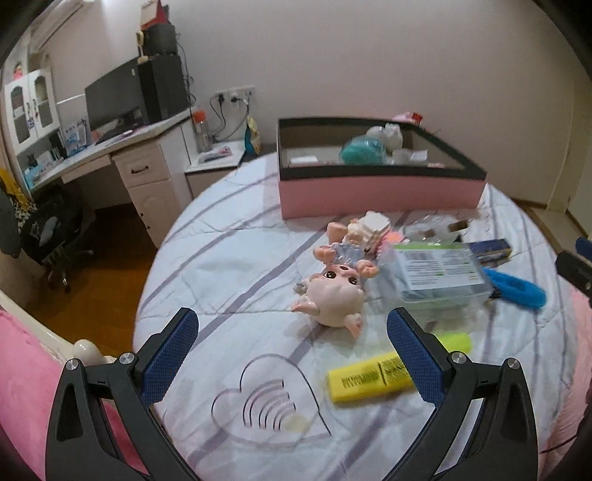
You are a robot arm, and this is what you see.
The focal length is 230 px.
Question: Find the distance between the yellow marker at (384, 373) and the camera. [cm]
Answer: Maybe 10.8 cm.

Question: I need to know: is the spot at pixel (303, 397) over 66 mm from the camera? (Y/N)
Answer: Y.

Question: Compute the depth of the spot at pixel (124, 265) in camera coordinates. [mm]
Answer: 1185 mm, roughly.

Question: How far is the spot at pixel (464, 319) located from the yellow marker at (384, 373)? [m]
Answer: Straight line: 0.089 m.

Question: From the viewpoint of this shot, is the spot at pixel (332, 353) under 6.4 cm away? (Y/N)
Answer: N.

